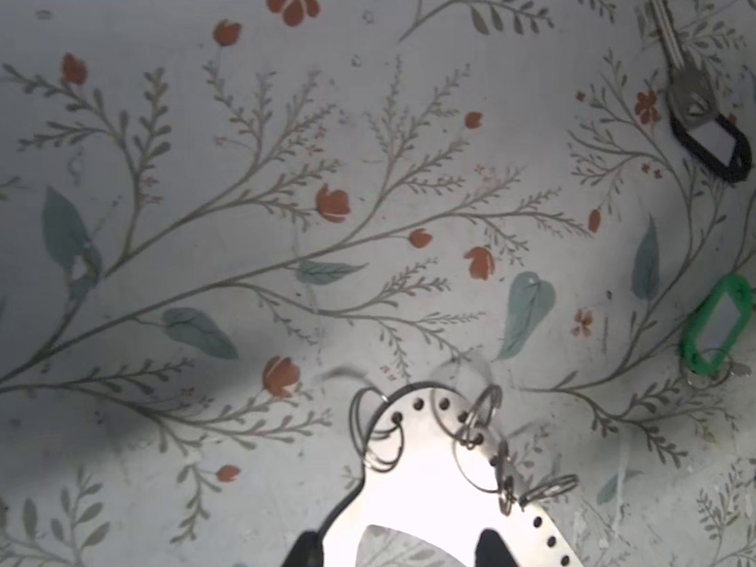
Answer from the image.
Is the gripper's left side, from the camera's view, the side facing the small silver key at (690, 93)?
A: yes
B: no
B
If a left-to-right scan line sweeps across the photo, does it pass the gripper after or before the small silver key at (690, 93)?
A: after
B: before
B
